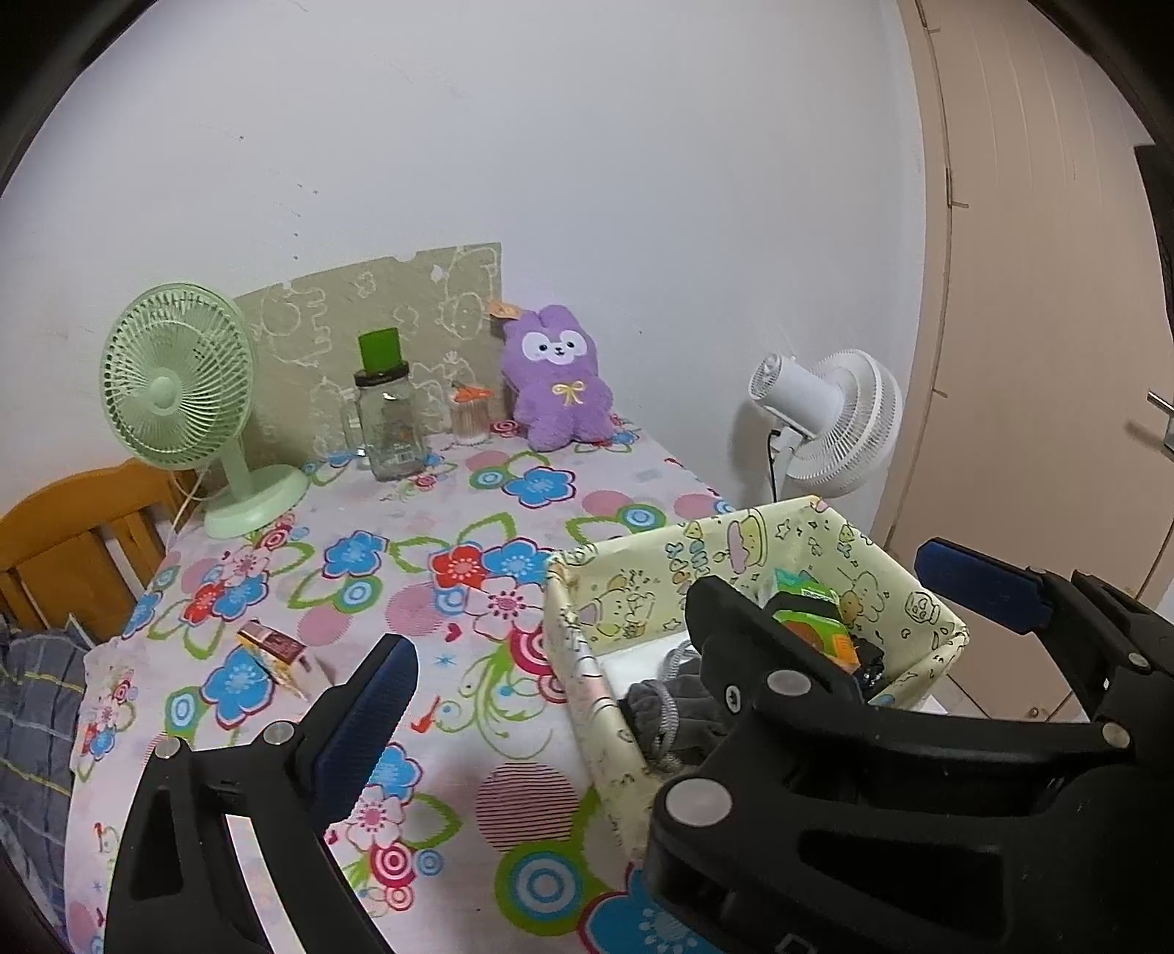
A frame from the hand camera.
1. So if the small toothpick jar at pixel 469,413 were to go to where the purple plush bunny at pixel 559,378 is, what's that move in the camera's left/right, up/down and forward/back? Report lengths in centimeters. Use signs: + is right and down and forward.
(+12.6, -4.0, -2.1)
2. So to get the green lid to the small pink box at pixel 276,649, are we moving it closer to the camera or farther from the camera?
closer
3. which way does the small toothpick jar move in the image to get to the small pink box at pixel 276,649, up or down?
down
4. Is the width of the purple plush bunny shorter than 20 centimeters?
Yes
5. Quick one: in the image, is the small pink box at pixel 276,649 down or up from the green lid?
down
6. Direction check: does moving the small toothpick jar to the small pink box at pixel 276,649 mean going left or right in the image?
left
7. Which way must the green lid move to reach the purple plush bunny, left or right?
right
